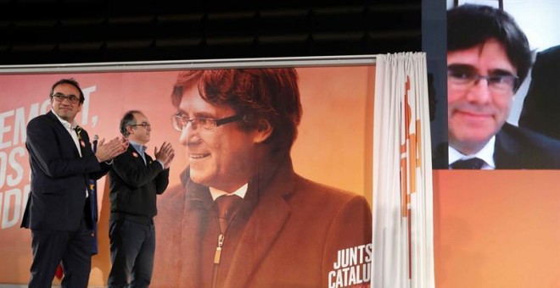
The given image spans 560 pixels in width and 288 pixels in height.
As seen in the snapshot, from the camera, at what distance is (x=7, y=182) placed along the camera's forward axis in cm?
557

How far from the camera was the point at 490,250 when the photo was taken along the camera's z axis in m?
4.92

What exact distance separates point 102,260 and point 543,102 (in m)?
3.61

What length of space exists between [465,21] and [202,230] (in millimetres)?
2616

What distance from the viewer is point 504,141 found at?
16.5 feet

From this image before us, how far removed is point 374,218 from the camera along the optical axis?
4.91 meters

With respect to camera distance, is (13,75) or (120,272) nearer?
(120,272)

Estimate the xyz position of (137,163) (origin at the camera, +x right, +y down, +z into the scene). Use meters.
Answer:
(-1.04, 0.14, 4.93)

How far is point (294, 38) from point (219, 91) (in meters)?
0.74

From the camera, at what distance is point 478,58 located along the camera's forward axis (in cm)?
512

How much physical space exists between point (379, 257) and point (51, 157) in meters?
2.41

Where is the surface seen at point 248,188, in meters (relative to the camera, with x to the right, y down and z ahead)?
(-0.25, 0.35, 5.24)

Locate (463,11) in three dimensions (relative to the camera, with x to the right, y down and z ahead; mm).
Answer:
(1429, -1033, 5234)

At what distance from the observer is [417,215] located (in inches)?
191

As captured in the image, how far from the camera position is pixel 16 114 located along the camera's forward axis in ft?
18.5

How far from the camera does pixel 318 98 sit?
17.2 ft

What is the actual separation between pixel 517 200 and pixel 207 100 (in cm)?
247

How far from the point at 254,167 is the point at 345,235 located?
87 centimetres

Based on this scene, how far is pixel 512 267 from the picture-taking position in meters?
4.88
